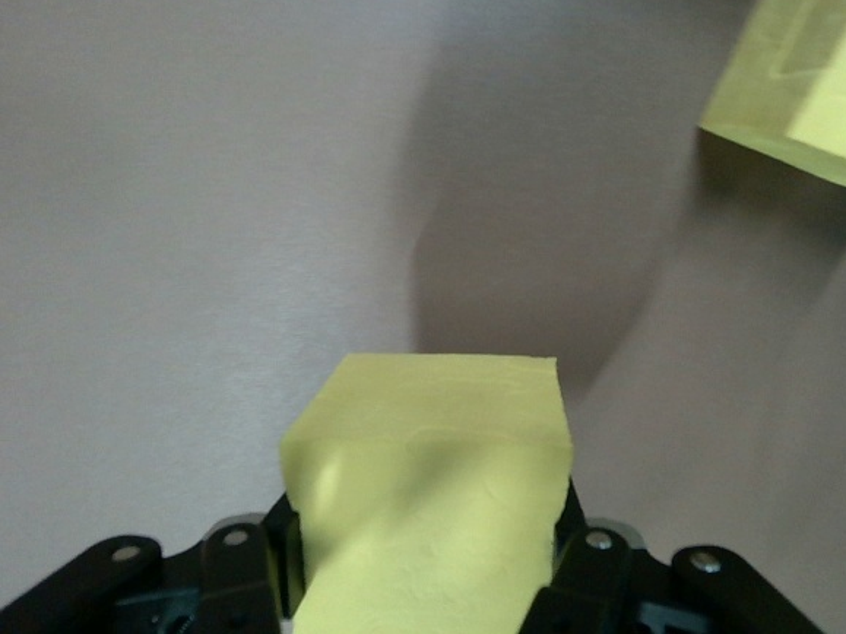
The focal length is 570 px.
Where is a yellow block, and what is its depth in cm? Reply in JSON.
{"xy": [427, 462], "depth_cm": 11.9}
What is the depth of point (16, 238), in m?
0.204
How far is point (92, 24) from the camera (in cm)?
18.2
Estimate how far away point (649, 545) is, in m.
0.244
